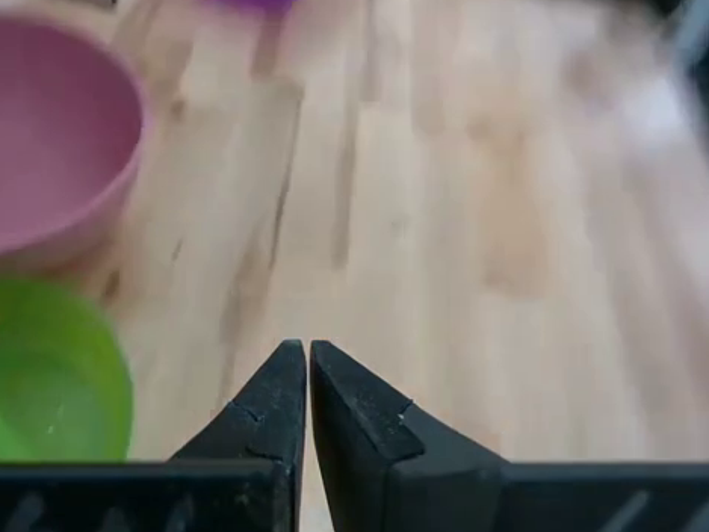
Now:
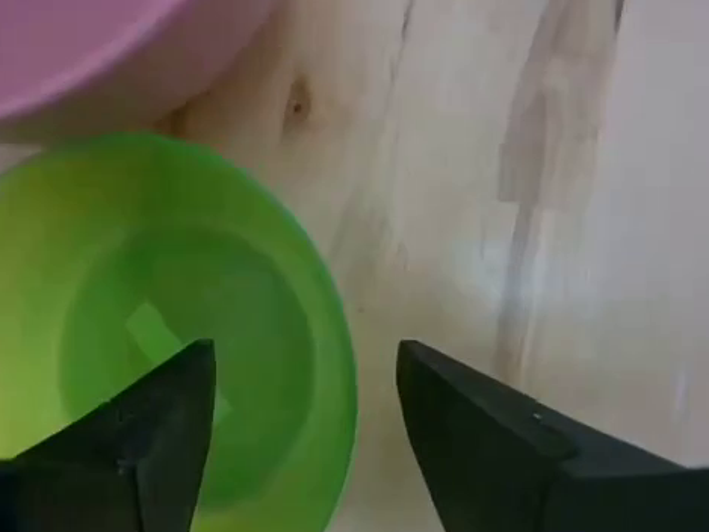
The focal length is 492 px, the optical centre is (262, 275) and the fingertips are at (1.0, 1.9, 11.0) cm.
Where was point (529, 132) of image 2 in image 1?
[233, 313]
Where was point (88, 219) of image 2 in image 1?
out of view
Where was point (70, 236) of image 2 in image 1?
out of view
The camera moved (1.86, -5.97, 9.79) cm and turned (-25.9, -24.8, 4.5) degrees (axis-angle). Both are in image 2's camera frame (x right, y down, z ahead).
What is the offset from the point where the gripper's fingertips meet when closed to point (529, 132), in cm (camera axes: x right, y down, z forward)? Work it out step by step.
Same point in image 1: (233, 313)
Lens distortion: small
Corrected for the turn = (233, 313) rotated by (25.9, 24.8, -4.5) degrees = (459, 64)
Disparity in x = 459 - 529 = -70 px
Pixels from centre = 459 - 262 = 197 px
Depth = (focal length × move right - pixels from centre × move ahead) / disparity = (492 × 1.86 - 197 × 9.79) / (-70) = (915.12 - 1928.63) / (-70) = -1013.51 / (-70) = 14.5 cm
Right of the camera = (x - centre x) × depth / focal length = (529 - 262) × 14.5 / 492 = 7.9 cm
Down from the camera = (y - centre y) × depth / focal length = (132 - 275) × 14.5 / 492 = -4.2 cm
From the fingertips = (right, down, depth) - fingertips = (7.9, -4.2, 14.5) - (1.0, 1.9, 11.0) = (6.9, -6.1, 3.5) cm
Would the fingertips close on that exact spot? no
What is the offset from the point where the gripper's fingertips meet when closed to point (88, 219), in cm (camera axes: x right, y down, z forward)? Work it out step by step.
Same point in image 1: out of view, so can't triangulate
Depth ≈ 15.5 cm
Right of the camera = (x - centre x) × depth / focal length = (88 - 262) × 15.5 / 492 = -5.5 cm
Down from the camera = (y - centre y) × depth / focal length = (219 - 275) × 15.5 / 492 = -1.8 cm
From the fingertips = (right, down, depth) - fingertips = (-5.5, -1.8, 15.5) - (1.0, 1.9, 11.0) = (-6.5, -3.7, 4.5) cm
Would the fingertips close on that exact spot? no
